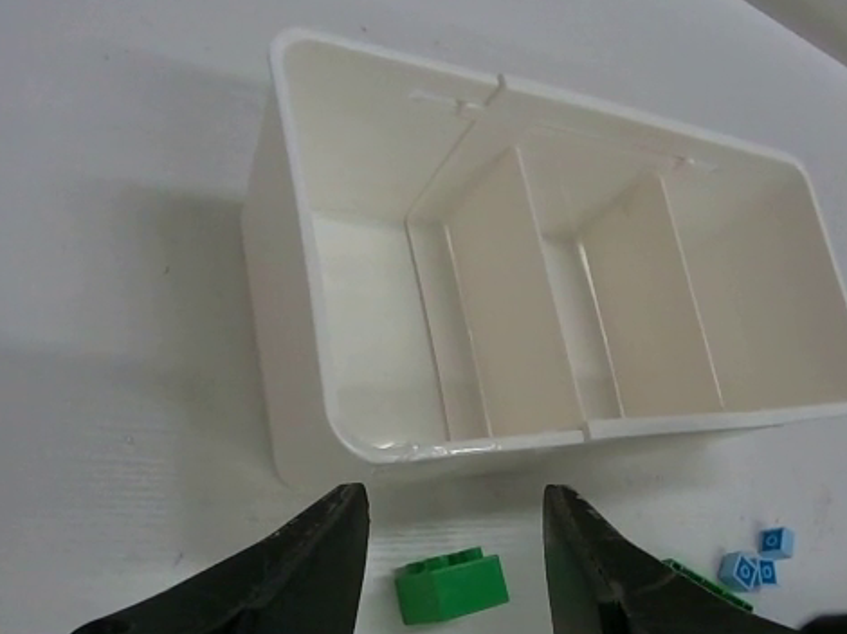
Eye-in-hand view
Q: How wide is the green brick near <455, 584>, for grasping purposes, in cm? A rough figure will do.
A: Best guess: 2 cm.
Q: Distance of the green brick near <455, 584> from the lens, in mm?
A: I'd estimate 264 mm.
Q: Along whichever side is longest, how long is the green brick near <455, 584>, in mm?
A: Somewhere around 42 mm.
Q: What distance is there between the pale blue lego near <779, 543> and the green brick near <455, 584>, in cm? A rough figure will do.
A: Just about 23 cm.
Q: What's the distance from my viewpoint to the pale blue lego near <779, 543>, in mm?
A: It's about 408 mm away.
